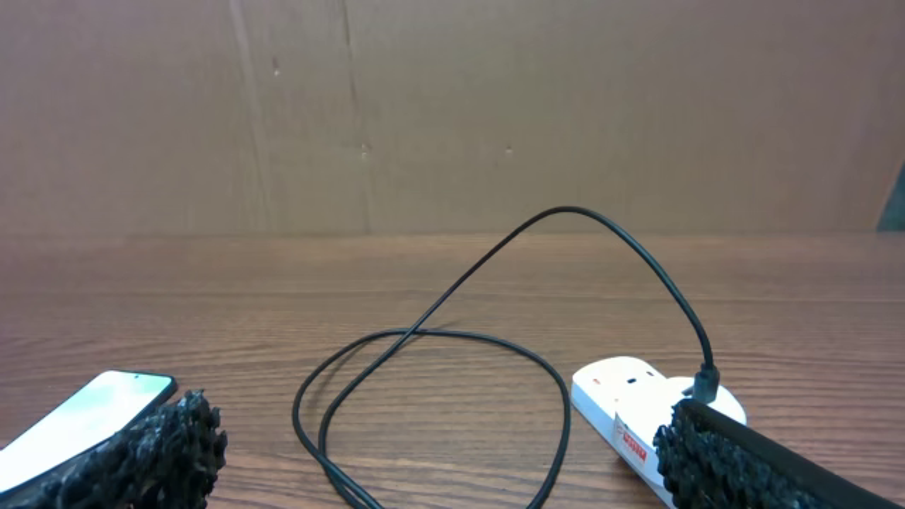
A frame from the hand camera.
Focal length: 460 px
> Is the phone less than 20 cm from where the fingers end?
No
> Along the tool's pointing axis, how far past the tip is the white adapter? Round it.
Approx. 19 cm
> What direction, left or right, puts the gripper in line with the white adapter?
Right
